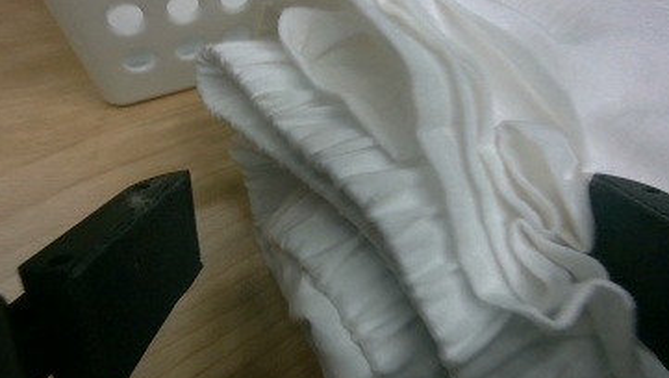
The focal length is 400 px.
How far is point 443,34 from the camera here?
0.279ft

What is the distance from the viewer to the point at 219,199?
129 mm

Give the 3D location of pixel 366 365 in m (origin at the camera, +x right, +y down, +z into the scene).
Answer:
(0.005, 0.029, 0.066)

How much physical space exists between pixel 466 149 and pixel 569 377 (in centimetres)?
4.0

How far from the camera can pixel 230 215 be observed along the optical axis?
0.419 ft

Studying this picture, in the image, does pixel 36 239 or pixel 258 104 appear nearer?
pixel 258 104

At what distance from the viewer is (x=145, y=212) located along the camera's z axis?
0.235ft

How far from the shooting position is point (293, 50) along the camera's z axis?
84 mm

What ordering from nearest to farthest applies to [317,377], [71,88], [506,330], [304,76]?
[506,330] < [304,76] < [317,377] < [71,88]

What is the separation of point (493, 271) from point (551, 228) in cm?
1.7

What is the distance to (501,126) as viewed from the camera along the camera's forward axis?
8.0 cm

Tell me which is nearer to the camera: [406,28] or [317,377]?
[406,28]

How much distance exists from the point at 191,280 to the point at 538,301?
68mm

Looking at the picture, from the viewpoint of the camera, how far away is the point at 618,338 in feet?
0.209

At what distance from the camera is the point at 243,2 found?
4.62 inches

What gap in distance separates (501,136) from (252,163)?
0.054 meters

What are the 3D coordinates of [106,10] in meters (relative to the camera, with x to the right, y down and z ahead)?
(-0.056, -0.044, 0.100)

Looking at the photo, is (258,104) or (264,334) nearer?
(258,104)

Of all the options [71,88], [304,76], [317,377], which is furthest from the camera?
[71,88]

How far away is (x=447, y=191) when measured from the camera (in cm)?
6.8

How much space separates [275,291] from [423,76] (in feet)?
0.251

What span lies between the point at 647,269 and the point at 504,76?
46 millimetres

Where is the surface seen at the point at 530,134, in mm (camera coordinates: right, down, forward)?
(39, -11, 78)
